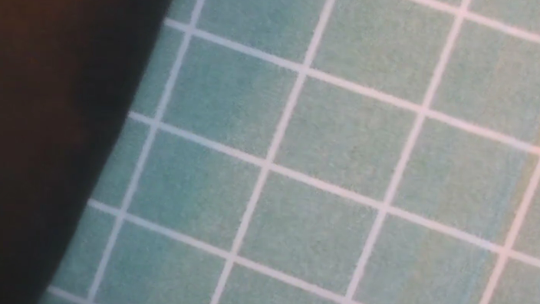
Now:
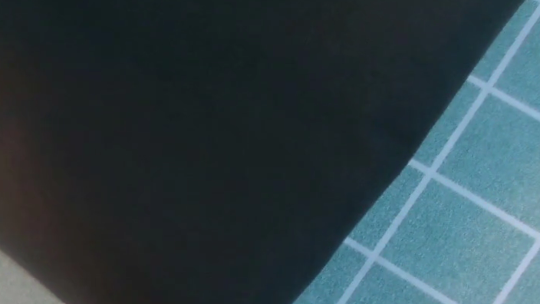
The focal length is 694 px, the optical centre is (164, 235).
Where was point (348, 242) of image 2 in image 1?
[97, 206]
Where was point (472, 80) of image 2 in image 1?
[174, 25]
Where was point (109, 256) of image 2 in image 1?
out of view
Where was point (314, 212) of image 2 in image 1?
[47, 185]
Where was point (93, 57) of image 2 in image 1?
out of view
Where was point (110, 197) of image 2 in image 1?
out of view
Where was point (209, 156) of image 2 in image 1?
out of view
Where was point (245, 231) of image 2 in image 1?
out of view
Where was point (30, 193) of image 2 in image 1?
out of view
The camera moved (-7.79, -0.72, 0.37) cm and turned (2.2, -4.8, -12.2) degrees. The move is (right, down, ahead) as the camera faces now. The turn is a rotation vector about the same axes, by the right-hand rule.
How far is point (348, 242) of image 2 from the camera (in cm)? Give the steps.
In image 1: (97, 206)
Lens distortion: small
With the camera's turn undone = (97, 206) rotated by (-2.2, 4.8, 12.2) degrees = (160, 225)
Parallax in x = 160 - 348 = -188 px
Pixels from centre = 160 - 164 = -4 px
Depth = (focal length · move right - pixels from centre · move ahead) / parallax = (694 · (-7.79) - (-4) · 0.37) / (-188) = (-5406.26 - (-1.48)) / (-188) = -5404.78 / (-188) = 28.7 cm
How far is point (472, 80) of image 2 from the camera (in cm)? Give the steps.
In image 1: (174, 25)
Lens distortion: small
With the camera's turn undone = (174, 25) rotated by (-2.2, 4.8, 12.2) degrees = (273, 65)
Parallax in x = 273 - 472 = -199 px
Pixels from centre = 273 - 164 = 109 px
Depth = (focal length · move right - pixels from centre · move ahead) / parallax = (694 · (-7.79) - 109 · 0.37) / (-199) = (-5406.26 - 40.33) / (-199) = -5446.59 / (-199) = 27.4 cm
